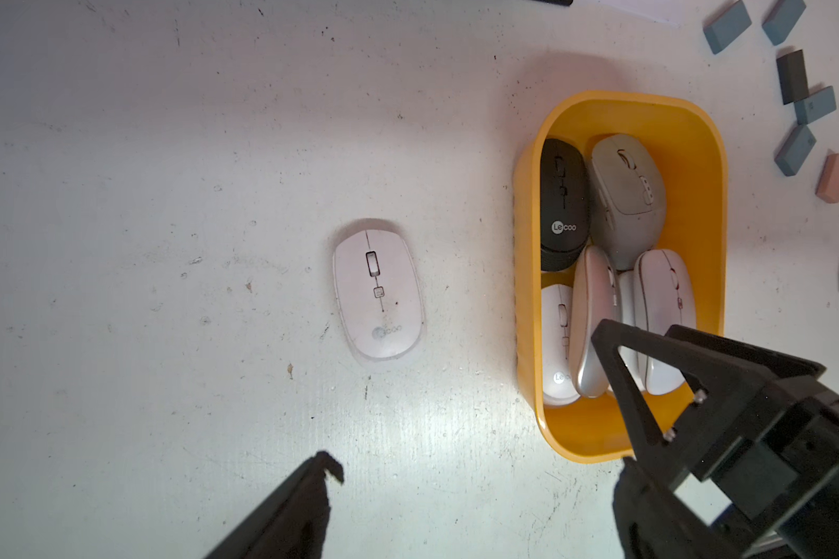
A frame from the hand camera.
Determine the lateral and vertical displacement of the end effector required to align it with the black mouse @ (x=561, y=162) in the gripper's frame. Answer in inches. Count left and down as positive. (-2.9, -1.6)
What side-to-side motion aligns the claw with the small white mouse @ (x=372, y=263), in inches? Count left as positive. 2.7
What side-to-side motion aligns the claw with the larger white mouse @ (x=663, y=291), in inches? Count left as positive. -6.1
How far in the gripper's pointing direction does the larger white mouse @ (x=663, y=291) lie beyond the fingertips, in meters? 0.187
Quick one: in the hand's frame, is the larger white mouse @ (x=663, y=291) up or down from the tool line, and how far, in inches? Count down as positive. 1.9
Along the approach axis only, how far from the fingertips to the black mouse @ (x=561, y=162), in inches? 9.0
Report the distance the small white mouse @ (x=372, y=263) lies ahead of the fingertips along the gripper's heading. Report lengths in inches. 6.5
